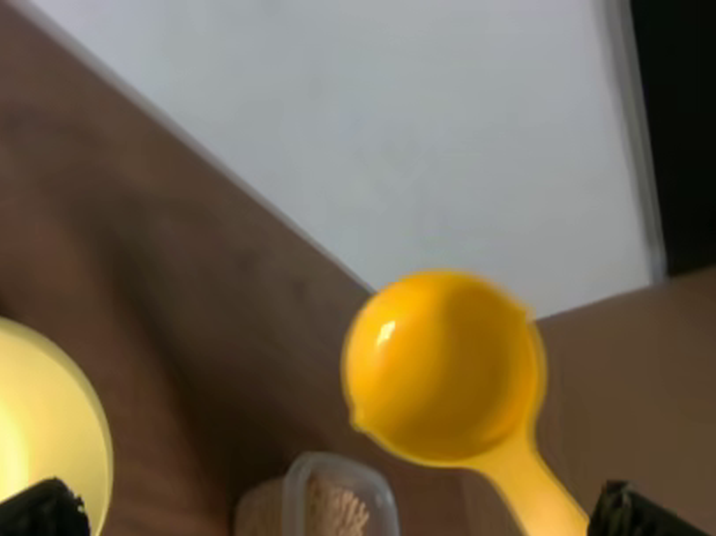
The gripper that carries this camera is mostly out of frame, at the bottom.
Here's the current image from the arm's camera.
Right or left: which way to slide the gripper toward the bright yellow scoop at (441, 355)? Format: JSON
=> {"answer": "right"}
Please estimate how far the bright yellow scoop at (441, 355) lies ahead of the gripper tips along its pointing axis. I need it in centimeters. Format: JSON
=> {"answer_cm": 10.7}
